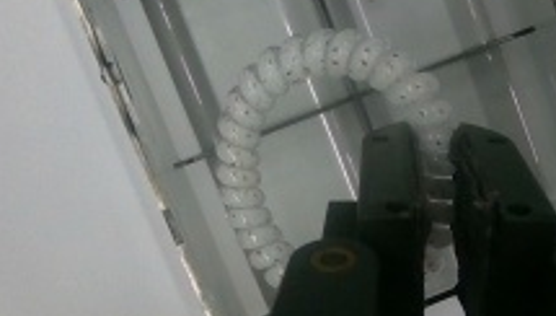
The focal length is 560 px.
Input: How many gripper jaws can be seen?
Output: Two dark gripper jaws can be seen.
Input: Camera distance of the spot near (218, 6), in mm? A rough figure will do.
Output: 194
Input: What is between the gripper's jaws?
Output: Part of a whitish, ribbed, curved tube is between the gripper's jaws.
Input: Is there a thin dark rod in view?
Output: Yes, a thin dark rod runs diagonally across the view.
